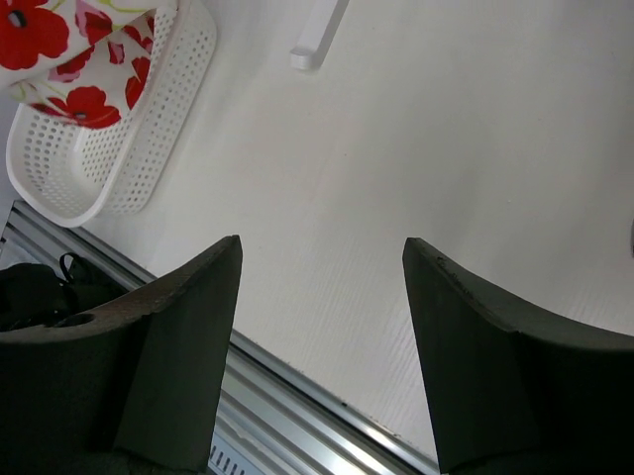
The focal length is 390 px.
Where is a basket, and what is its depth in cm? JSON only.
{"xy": [77, 173], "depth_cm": 61.3}
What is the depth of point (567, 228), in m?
0.340
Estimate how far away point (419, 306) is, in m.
0.128
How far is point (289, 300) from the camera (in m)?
0.437
